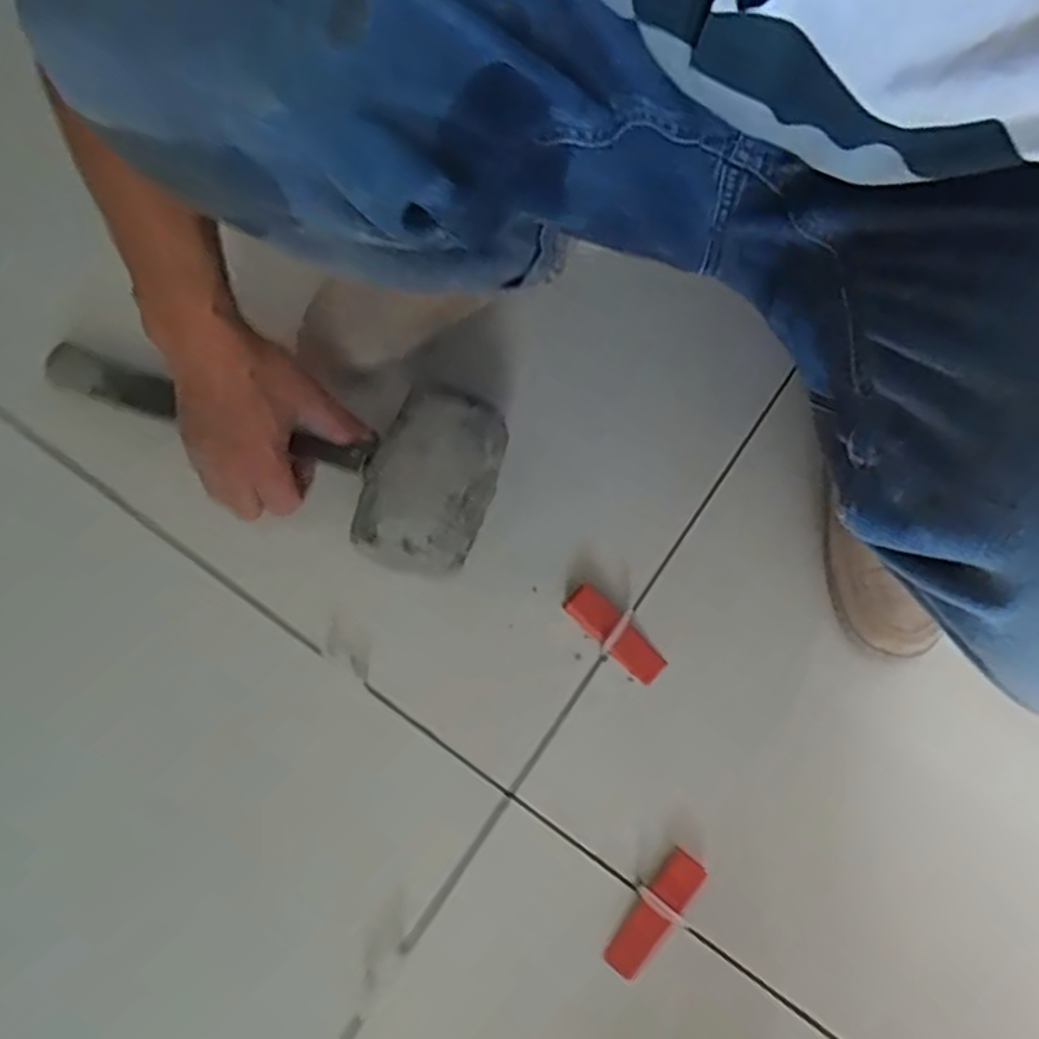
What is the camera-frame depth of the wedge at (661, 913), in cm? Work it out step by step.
Edges: (694, 858), (612, 968)
Actual span across the view ≈ 7.8 cm
Span in the image = √((694 − 612)² + (968 − 858)²) = 137 px
Focal length ≈ 780 px
Depth = focal length × actual span ÷ span in the image = 780 × 7.8 ÷ 137 = 44.4 cm
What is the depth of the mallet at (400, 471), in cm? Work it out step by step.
Edges: (47, 378), (507, 432)
Actual span across the view ≈ 29.7 cm
Span in the image = √((507 − 47)² + (432 − 378)²) = 463 px
Depth = focal length × actual span ÷ span in the image = 780 × 29.7 ÷ 463 = 50.0 cm
